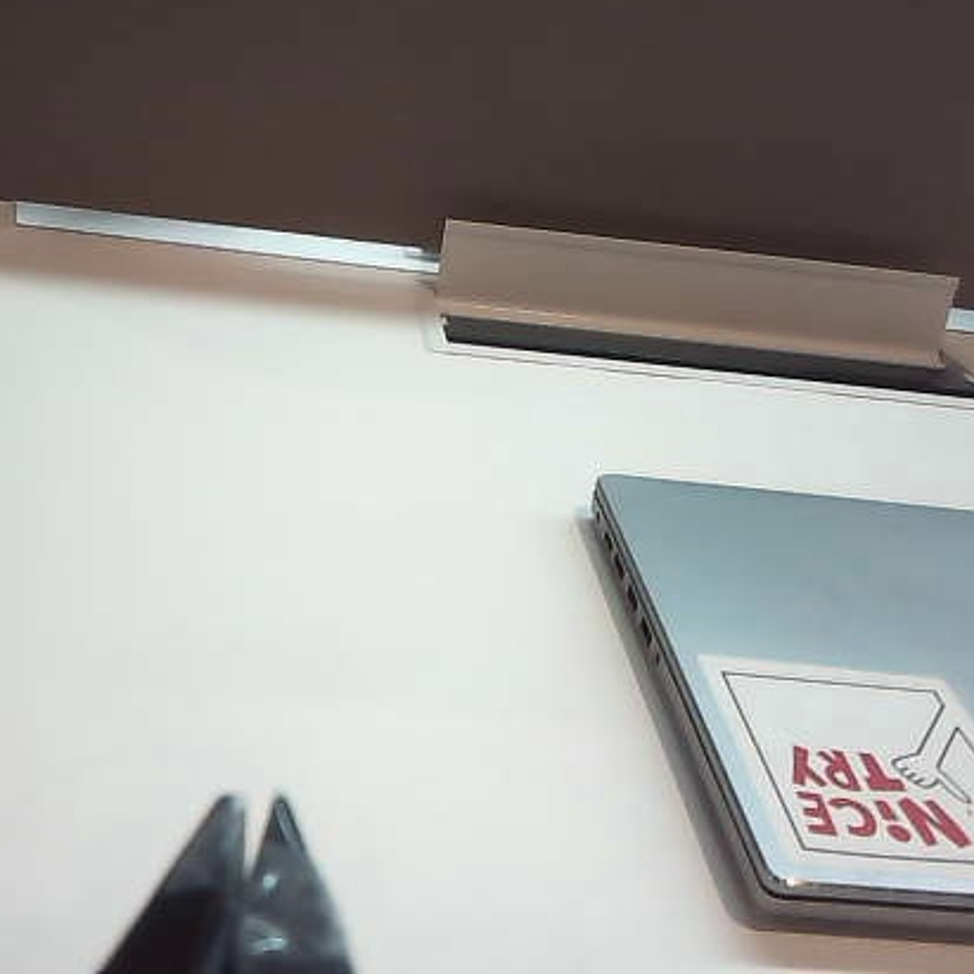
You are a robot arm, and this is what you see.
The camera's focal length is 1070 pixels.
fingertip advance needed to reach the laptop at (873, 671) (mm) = 230
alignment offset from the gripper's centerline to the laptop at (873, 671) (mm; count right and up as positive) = +191, -190
